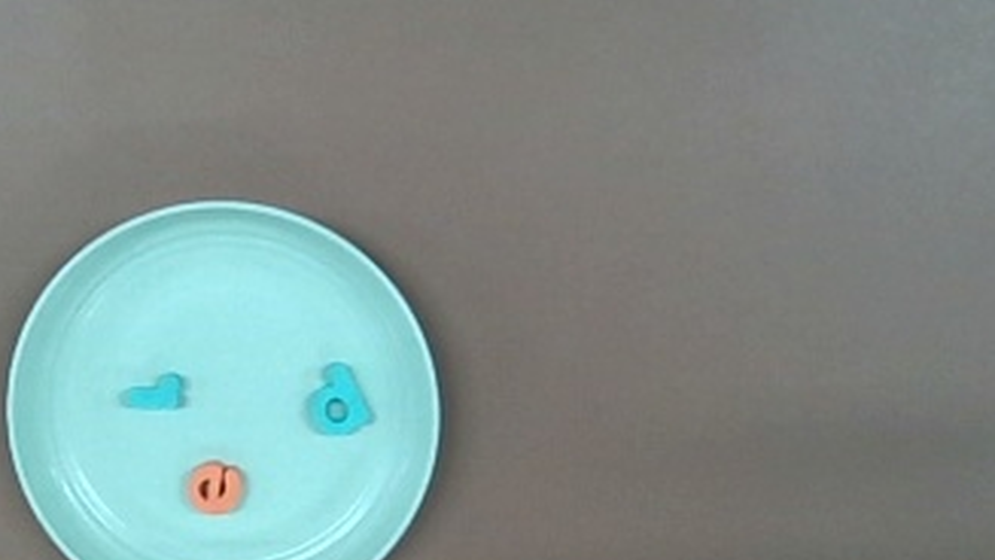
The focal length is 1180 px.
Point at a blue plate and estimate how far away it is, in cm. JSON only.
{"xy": [220, 378], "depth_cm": 55.8}
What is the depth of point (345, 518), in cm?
56.2
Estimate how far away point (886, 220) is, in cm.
54.3
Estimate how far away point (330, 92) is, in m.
0.540
